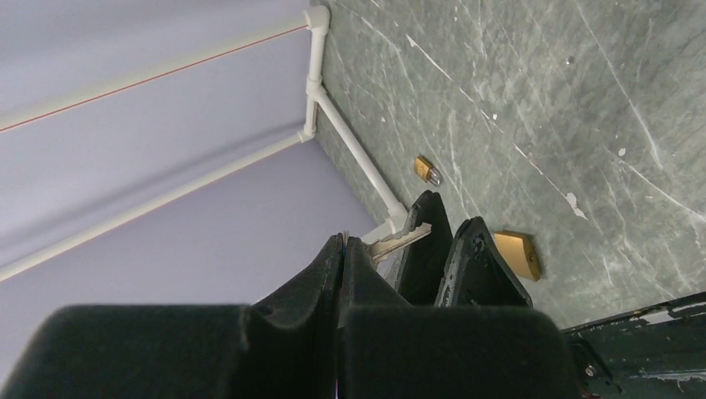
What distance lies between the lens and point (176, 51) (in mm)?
635

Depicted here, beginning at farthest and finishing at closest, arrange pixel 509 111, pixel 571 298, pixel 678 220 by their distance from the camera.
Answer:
pixel 571 298 > pixel 509 111 > pixel 678 220

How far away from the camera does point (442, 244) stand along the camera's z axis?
187 mm

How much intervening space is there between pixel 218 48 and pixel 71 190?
47.3 centimetres

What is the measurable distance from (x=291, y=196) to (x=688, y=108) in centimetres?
79.4

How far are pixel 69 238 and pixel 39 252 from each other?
0.063 m

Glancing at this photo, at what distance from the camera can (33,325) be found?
730mm

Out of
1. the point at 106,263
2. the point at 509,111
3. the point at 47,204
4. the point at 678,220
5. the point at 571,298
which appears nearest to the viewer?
the point at 678,220

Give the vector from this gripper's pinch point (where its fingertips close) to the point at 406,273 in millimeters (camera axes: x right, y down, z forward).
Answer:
(29, 19, 29)

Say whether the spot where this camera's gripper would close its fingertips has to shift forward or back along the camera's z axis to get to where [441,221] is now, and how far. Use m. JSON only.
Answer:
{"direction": "forward", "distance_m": 0.031}

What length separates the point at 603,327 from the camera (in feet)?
1.406

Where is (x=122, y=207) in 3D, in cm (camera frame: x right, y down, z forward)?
(-55.8, 2.3, 84.4)

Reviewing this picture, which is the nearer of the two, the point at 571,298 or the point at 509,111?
the point at 509,111

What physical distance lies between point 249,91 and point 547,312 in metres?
0.712

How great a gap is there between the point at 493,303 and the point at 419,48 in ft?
1.303

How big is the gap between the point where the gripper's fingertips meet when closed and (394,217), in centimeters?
56.9

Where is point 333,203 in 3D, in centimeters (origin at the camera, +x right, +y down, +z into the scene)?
(-6.8, 1.4, 94.4)

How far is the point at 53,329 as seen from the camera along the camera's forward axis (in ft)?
0.107

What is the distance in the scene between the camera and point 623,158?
32.2 centimetres

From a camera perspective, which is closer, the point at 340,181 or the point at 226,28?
the point at 226,28

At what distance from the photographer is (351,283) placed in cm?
9.2

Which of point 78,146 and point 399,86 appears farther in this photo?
point 78,146

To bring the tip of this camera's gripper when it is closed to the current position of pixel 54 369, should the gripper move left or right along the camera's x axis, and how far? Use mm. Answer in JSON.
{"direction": "left", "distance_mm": 20}

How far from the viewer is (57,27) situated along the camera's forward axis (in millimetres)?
509

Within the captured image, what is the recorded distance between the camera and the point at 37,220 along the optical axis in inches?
29.83

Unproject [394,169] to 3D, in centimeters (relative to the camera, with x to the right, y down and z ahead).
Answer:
(6.7, -5.6, 70.4)

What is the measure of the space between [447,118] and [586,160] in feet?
0.644
